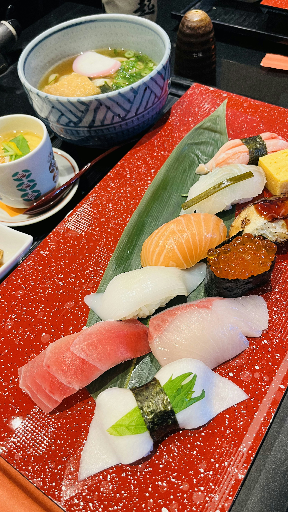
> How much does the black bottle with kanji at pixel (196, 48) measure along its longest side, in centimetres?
7.4
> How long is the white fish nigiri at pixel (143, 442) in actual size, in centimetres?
9.5
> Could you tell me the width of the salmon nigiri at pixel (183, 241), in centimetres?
3.5
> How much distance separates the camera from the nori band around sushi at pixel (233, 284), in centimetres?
26.9
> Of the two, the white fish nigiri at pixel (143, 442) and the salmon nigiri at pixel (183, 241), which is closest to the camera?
white fish nigiri
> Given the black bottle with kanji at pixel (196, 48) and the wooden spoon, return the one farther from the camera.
black bottle with kanji
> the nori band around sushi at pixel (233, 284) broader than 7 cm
Nope.
